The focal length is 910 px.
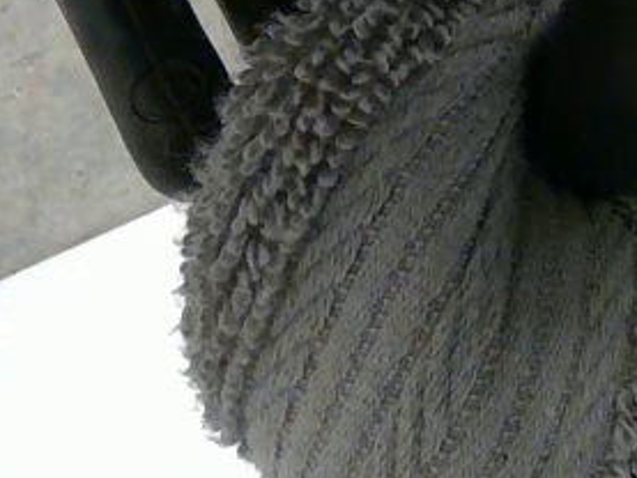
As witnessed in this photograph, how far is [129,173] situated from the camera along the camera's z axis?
0.732 m

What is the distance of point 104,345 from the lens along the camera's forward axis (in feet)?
1.888

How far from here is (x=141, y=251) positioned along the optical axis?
2.250 ft

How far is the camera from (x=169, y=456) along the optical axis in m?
0.451

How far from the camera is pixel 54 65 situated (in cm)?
69.1

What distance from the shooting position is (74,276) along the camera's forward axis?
0.681 m

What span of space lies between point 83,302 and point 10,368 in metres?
0.068

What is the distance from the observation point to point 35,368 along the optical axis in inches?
22.78

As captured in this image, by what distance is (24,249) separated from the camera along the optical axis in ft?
2.353

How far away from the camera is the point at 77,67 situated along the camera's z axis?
0.697 meters

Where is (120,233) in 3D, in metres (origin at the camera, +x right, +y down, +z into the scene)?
(-0.149, -0.006, 0.726)

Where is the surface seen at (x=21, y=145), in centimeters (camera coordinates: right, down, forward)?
(-21.4, -7.0, 69.8)

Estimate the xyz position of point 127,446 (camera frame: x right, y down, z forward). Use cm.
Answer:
(-9.2, 10.2, 47.1)
